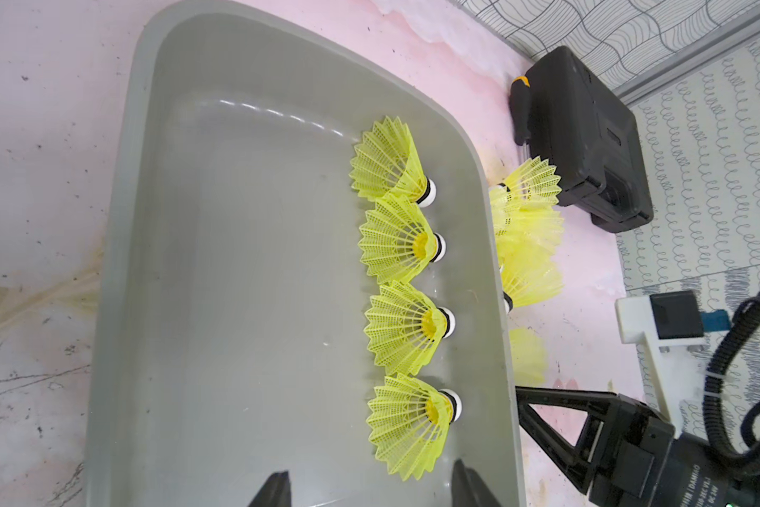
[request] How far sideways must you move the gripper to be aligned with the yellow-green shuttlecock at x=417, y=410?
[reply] 3.4cm to the right
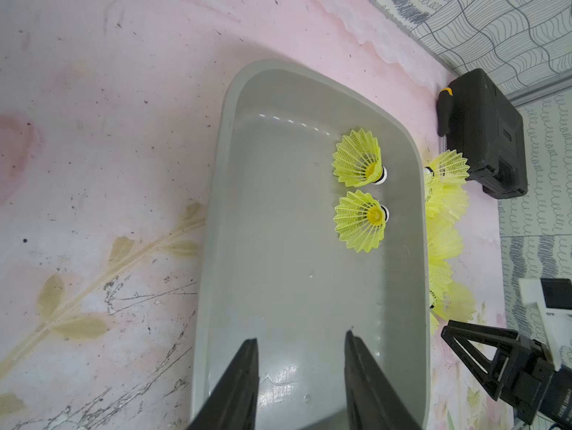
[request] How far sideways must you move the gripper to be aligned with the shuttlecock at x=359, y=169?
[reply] 7.1cm to the right
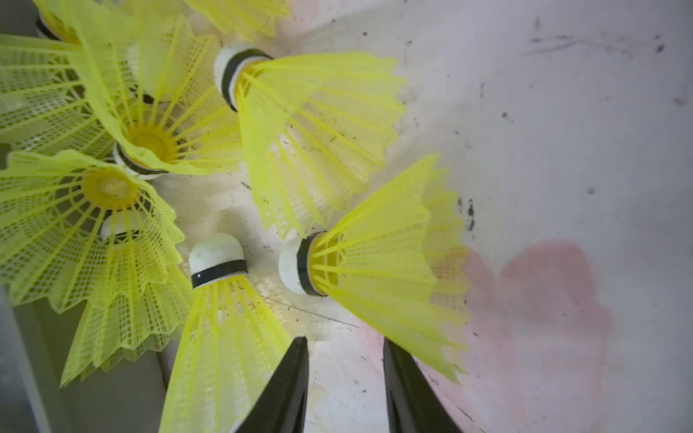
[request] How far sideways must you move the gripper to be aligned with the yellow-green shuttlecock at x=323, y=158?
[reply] 1.0cm to the left
